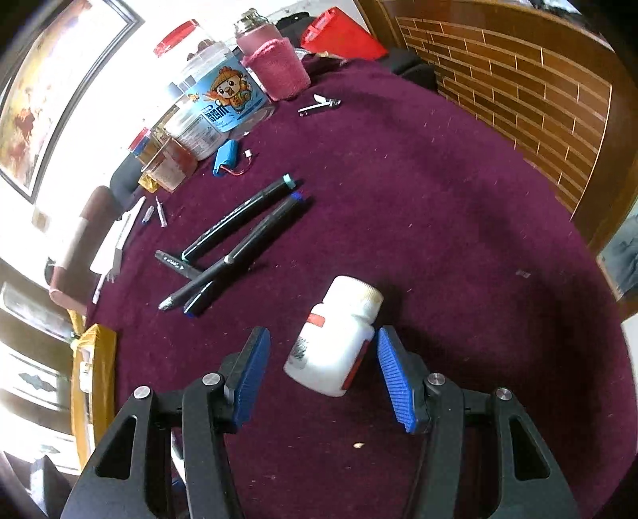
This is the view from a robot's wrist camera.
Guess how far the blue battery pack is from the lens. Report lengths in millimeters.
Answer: 295 millimetres
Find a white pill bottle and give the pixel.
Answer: (336, 339)
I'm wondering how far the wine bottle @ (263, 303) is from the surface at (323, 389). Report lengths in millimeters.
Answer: no wine bottle visible
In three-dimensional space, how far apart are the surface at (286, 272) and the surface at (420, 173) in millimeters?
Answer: 124 millimetres
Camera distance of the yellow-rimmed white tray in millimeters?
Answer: not in frame
